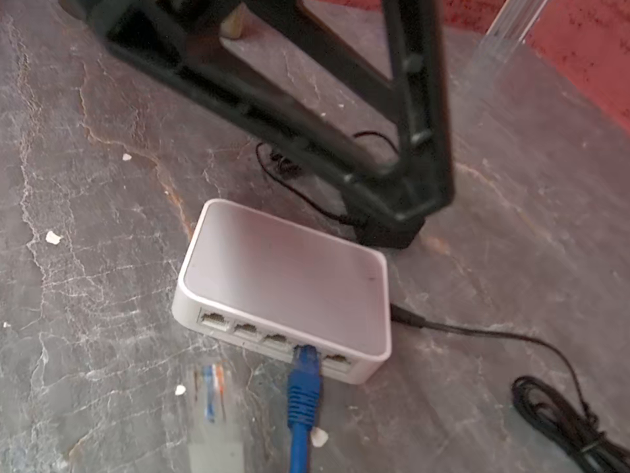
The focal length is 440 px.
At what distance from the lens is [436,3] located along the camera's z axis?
3.34 inches

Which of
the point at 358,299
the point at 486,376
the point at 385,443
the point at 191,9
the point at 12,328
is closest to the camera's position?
the point at 191,9

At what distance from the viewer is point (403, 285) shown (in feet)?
0.94

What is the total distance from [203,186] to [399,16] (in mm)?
210

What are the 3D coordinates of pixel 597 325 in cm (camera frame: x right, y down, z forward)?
(17.1, 5.4, 32.8)

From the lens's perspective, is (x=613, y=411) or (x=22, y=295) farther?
(x=613, y=411)

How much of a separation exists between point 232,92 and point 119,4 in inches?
1.04

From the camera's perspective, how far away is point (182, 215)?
25.4cm

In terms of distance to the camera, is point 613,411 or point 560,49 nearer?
point 613,411

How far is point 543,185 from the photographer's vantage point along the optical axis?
44.0cm

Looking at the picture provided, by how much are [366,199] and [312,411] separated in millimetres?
111

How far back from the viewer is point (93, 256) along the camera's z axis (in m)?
0.21

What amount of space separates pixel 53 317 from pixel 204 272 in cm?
7.2

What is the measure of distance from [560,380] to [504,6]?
63.4cm

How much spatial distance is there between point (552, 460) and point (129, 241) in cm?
23.2

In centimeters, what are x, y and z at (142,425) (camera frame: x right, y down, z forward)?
(-7.0, 7.2, 16.7)

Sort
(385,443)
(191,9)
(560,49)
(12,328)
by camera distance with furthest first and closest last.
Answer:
1. (560,49)
2. (385,443)
3. (12,328)
4. (191,9)

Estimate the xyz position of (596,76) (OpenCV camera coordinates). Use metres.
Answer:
(0.340, -0.186, 0.673)

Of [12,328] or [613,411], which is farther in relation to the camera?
[613,411]

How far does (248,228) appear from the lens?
0.23 m

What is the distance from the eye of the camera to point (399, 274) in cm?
29.1

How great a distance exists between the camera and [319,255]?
241mm

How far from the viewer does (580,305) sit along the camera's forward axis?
0.34 m
